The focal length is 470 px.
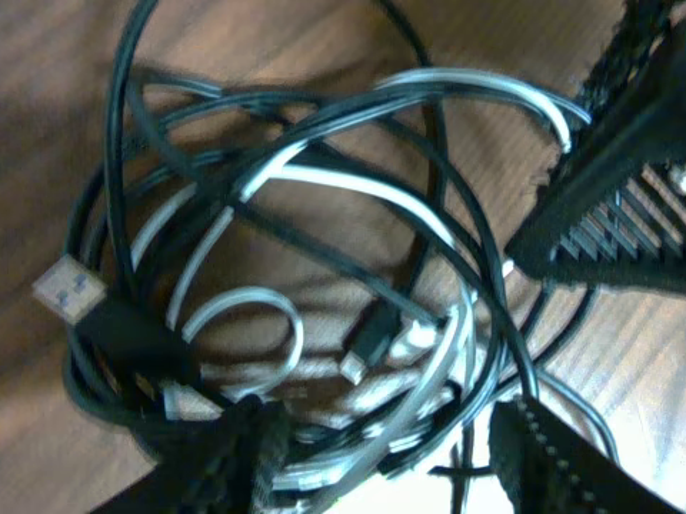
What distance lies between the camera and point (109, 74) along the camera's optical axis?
15.4cm

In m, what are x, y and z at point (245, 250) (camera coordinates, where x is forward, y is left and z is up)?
(0.160, 0.032, 0.002)

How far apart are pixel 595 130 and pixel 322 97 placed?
0.318ft

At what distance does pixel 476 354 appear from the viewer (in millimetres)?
159

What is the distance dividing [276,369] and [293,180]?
65 millimetres

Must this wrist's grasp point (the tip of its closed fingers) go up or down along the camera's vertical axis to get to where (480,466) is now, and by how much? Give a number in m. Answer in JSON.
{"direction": "down", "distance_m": 0.047}

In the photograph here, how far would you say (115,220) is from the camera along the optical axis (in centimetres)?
13.8

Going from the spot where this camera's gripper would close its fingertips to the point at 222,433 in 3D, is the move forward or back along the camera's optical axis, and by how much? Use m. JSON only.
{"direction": "back", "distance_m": 0.018}

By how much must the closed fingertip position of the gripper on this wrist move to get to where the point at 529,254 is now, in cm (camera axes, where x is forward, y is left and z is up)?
(3.0, -4.3, 3.4)

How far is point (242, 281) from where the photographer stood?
160 mm

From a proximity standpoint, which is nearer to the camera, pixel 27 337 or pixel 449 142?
pixel 27 337

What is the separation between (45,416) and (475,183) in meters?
0.163

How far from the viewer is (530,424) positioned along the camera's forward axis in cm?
8.1

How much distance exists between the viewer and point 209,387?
0.141 meters

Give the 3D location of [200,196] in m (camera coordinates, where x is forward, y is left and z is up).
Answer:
(0.155, 0.045, 0.020)

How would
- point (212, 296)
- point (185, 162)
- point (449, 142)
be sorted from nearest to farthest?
point (185, 162) → point (212, 296) → point (449, 142)

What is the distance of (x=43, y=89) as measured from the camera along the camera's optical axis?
0.150 meters

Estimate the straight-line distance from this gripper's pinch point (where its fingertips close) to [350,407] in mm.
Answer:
74

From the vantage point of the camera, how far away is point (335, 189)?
0.550 feet

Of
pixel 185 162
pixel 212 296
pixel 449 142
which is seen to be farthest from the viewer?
pixel 449 142

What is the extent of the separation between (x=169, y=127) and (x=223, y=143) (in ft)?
0.056

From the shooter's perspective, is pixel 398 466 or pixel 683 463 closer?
pixel 398 466

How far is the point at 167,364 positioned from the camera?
131mm

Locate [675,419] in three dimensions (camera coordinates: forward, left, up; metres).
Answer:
(0.198, -0.153, -0.075)

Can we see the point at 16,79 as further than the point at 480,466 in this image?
No

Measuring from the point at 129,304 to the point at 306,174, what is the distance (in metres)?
0.064

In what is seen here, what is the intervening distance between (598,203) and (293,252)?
9.9 cm
